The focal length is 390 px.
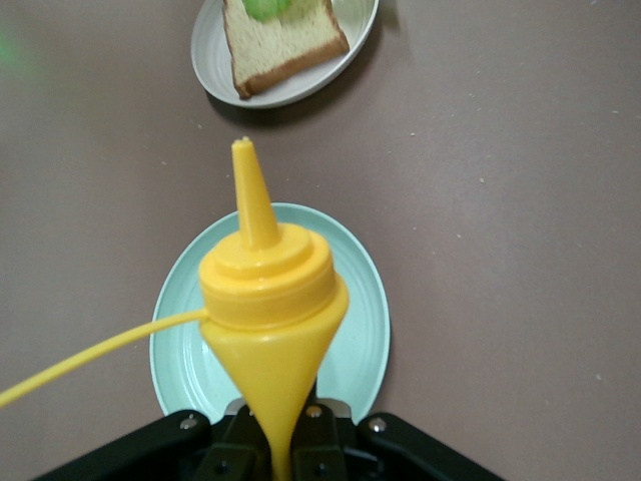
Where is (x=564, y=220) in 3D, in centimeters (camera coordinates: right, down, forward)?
(16.6, -1.5, 26.4)

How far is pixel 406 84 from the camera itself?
335 mm

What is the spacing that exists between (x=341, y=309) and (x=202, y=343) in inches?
10.10

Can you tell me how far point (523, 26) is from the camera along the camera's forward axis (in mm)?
314

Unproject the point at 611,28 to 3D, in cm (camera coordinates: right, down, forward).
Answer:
(21.7, -16.1, 28.9)

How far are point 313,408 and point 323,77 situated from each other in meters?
0.291

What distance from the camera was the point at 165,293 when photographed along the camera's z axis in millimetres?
328

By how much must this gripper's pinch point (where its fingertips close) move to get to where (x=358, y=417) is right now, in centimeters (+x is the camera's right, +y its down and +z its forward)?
(3.4, 5.4, 8.6)

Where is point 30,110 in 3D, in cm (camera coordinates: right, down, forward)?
(-39.1, -17.6, 51.3)

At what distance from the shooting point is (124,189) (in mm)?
414

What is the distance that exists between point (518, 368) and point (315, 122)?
256mm

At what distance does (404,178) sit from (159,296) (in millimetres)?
225

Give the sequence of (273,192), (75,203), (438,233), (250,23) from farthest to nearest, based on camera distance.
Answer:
(75,203)
(250,23)
(273,192)
(438,233)

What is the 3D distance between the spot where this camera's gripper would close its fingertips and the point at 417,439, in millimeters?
71

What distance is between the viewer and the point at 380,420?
110 millimetres

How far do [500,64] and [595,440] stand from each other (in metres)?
0.275

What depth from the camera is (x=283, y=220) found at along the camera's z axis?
0.319m

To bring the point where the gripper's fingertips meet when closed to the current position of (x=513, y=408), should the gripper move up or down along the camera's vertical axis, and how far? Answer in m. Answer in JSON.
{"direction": "down", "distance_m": 0.046}

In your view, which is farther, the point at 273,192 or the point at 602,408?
the point at 273,192

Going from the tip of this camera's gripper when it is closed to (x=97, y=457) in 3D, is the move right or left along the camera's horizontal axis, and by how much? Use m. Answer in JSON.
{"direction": "left", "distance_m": 0.046}

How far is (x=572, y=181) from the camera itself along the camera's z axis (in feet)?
0.882

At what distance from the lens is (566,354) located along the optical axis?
24.2 cm

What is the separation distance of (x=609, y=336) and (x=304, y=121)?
0.936ft

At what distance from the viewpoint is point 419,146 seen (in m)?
0.315

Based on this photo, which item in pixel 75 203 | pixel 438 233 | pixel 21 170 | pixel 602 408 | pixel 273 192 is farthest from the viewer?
pixel 21 170

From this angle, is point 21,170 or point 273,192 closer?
point 273,192

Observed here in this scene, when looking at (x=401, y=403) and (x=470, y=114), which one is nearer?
(x=401, y=403)
